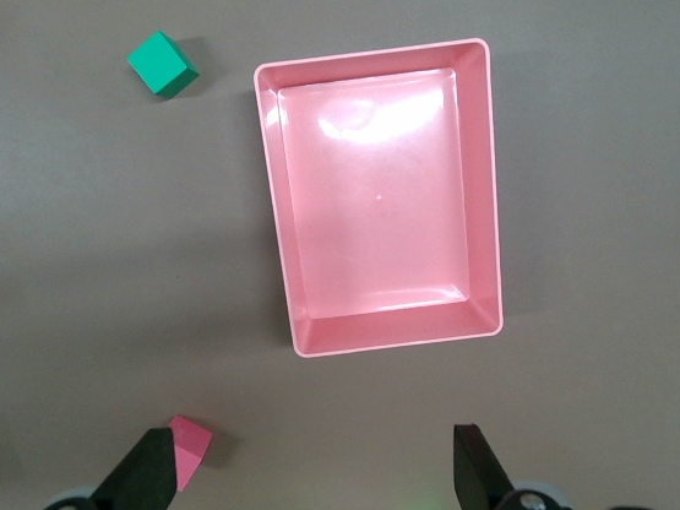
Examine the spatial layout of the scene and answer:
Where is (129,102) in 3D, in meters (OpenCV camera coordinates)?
(-0.257, -0.186, 0.580)

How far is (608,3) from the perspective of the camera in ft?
1.824

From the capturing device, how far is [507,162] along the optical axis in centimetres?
59.6

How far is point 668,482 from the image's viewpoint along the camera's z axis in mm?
698

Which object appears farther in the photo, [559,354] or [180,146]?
[559,354]

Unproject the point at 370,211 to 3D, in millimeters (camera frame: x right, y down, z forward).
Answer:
(39, -56, 611)

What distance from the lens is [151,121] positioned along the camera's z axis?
0.585 meters

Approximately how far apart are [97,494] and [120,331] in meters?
0.581

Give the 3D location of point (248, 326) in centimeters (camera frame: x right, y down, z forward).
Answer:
(-12.4, 9.7, 64.3)

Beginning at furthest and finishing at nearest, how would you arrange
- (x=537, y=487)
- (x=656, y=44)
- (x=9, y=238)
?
(x=537, y=487) → (x=9, y=238) → (x=656, y=44)

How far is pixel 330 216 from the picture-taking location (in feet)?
2.011

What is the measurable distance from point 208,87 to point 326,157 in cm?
16.5

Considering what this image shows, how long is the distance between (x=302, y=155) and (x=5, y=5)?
15.06 inches

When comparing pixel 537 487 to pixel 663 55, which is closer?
pixel 663 55

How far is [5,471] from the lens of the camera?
69.0cm

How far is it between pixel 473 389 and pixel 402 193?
0.295 m

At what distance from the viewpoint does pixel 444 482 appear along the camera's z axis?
69.6cm

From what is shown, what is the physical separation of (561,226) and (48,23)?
0.677 metres

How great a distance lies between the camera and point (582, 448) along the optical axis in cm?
68.4

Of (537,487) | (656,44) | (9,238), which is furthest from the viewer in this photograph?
(537,487)

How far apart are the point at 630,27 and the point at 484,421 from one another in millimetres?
543

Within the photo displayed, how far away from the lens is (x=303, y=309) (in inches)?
24.25

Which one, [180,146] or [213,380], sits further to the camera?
[213,380]
